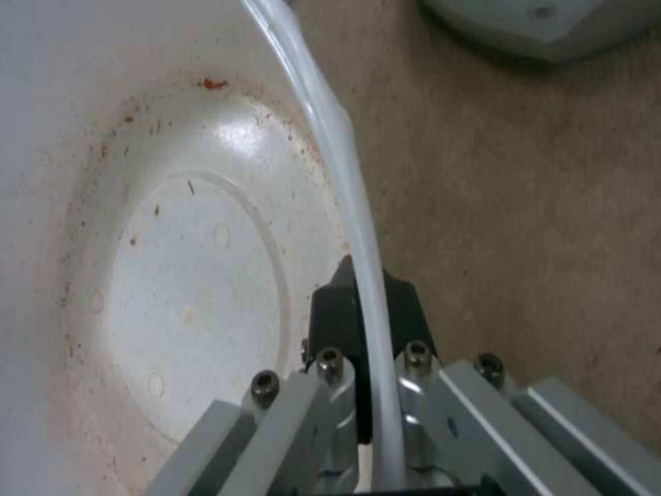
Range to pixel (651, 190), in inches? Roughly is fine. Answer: approximately 21 in
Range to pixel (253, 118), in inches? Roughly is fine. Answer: approximately 7 in
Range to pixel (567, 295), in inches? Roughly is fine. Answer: approximately 23 in
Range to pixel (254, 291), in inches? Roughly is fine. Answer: approximately 7 in
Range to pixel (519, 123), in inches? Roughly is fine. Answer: approximately 24 in
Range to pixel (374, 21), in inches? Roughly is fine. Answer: approximately 32 in
